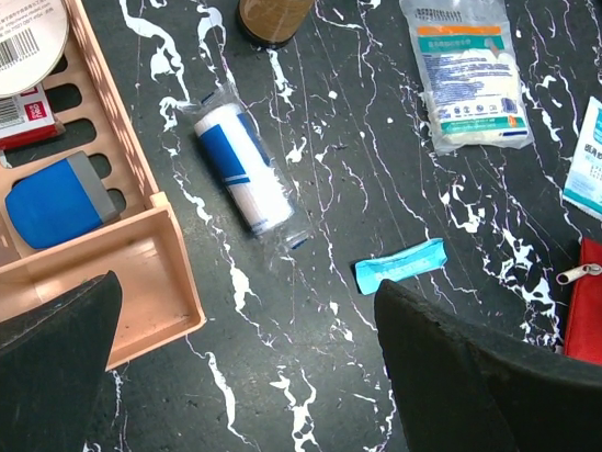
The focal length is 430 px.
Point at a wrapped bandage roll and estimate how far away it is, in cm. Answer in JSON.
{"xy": [248, 179], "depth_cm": 26.3}
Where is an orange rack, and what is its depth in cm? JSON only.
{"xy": [143, 283], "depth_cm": 26.7}
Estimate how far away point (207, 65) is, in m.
0.294
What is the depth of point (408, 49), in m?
0.335
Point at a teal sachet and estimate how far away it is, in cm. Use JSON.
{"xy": [400, 264], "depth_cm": 31.1}
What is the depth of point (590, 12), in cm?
38.7
